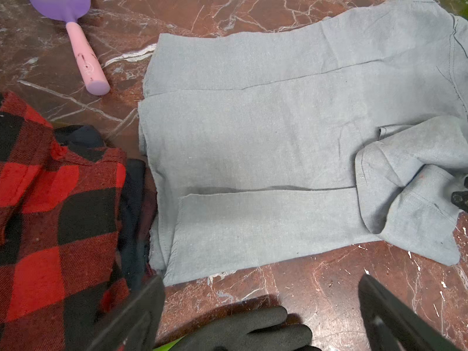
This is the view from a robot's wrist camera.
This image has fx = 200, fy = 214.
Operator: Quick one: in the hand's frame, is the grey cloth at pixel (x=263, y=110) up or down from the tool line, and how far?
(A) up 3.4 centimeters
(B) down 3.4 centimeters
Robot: A
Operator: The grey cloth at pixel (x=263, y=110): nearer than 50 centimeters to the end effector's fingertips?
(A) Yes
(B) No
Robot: A
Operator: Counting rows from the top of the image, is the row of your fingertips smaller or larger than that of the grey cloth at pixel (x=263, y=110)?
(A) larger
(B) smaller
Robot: A
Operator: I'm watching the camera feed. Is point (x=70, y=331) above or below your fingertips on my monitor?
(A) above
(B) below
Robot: B
